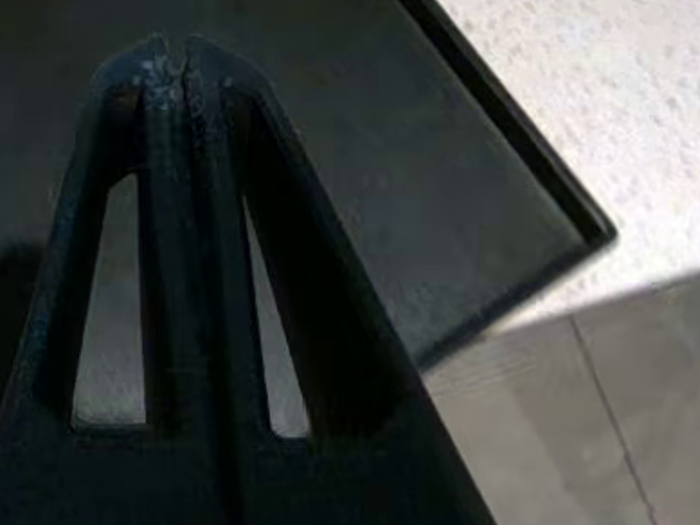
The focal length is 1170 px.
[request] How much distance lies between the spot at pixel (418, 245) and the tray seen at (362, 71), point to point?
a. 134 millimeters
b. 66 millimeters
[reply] b. 66 millimeters
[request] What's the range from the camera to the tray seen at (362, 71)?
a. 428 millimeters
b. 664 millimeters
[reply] a. 428 millimeters
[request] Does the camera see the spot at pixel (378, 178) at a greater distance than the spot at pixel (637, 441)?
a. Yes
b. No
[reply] b. No
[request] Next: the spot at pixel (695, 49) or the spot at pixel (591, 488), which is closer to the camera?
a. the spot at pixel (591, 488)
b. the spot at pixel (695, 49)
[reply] b. the spot at pixel (695, 49)
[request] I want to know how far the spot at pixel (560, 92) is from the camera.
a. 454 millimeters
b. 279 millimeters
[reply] a. 454 millimeters
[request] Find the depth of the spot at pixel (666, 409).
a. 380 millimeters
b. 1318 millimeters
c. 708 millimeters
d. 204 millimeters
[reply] b. 1318 millimeters
